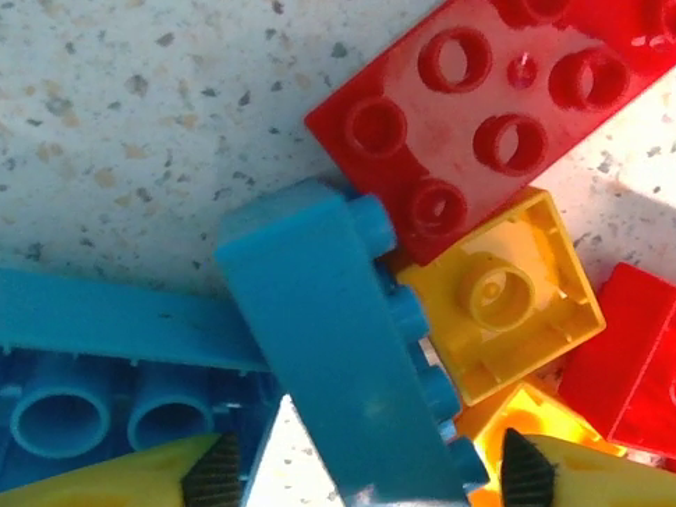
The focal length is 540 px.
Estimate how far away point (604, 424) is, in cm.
10.2
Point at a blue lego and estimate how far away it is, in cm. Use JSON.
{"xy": [336, 330], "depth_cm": 8.0}
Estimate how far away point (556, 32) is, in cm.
8.5
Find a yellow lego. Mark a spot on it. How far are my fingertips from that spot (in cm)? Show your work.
Where the fingertips would meet: at (369, 460), depth ≈ 9.3 cm
Yellow lego: at (509, 302), depth ≈ 10.5 cm
Forward = object depth - fingertip depth = 10.5 - 9.3 = 1.2 cm
Right of the fingertips ≈ 2.7 cm
Down from the fingertips ≈ -2.6 cm
Total distance = √(forward² + right² + down²) = √(1.2² + 2.7² + (-2.6)²) = 3.9 cm
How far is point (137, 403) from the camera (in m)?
0.085
